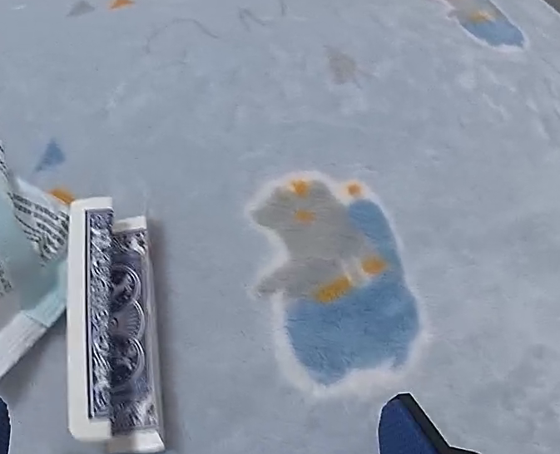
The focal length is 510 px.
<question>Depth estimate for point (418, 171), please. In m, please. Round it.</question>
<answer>0.20 metres or so.</answer>
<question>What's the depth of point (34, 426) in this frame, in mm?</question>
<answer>131 millimetres, roughly.</answer>
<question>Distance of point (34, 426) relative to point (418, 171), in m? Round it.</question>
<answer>Estimated: 0.17 metres.</answer>
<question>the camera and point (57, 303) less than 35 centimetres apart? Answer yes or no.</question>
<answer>Yes</answer>
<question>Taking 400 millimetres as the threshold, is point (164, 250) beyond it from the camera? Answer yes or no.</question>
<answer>No</answer>
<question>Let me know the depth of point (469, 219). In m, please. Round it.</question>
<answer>Somewhere near 0.19 metres.</answer>
